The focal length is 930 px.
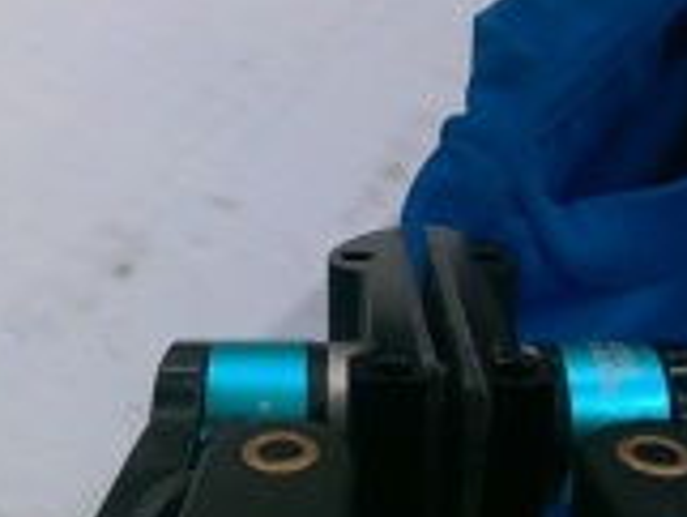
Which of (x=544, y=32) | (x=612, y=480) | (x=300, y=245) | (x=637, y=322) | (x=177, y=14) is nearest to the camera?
(x=612, y=480)

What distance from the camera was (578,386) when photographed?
0.086 metres

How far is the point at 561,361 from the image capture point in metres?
0.089

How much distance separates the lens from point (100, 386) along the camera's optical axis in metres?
0.203

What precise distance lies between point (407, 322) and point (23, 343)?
0.467 feet

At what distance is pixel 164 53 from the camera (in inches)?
11.28

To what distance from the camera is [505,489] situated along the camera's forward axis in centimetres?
8.1

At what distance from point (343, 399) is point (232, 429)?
0.013m

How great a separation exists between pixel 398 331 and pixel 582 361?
0.059 ft

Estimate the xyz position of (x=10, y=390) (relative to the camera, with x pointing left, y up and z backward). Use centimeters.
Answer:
(7.3, -2.9, -20.1)

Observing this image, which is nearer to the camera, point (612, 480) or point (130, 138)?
point (612, 480)

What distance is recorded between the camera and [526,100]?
0.176 meters

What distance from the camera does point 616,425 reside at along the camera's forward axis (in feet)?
0.256

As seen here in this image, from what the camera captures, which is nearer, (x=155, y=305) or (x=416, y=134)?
(x=155, y=305)

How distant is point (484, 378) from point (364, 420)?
0.011 meters

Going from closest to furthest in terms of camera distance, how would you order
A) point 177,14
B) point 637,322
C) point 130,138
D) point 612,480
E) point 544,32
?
point 612,480
point 544,32
point 637,322
point 130,138
point 177,14

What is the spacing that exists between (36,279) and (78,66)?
86 millimetres

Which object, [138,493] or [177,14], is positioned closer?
[138,493]

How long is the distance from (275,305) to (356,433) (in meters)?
0.138

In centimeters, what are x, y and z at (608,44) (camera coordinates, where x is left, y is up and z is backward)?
(-5.3, 4.3, -18.7)

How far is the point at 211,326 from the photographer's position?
0.215 meters

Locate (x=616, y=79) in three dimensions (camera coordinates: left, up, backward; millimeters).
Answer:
(-57, 37, -194)

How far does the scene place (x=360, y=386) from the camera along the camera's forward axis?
0.083 metres
